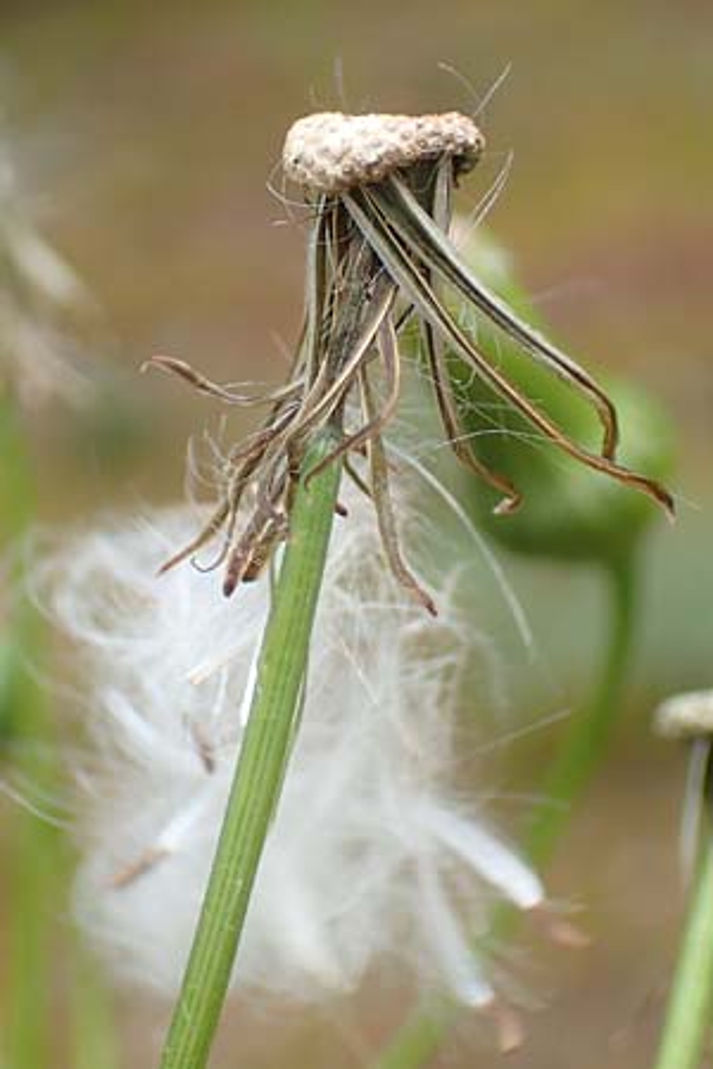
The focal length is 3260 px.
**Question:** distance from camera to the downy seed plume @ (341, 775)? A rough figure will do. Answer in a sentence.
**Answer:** From where the picture was taken, the downy seed plume @ (341, 775) is about 14 centimetres away.

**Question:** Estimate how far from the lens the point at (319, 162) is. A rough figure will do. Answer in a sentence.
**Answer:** In camera coordinates, the point at (319, 162) has a depth of 11 centimetres.

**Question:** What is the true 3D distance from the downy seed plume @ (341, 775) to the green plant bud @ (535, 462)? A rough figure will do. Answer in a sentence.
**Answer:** distance from the downy seed plume @ (341, 775) to the green plant bud @ (535, 462) is roughly 2 centimetres

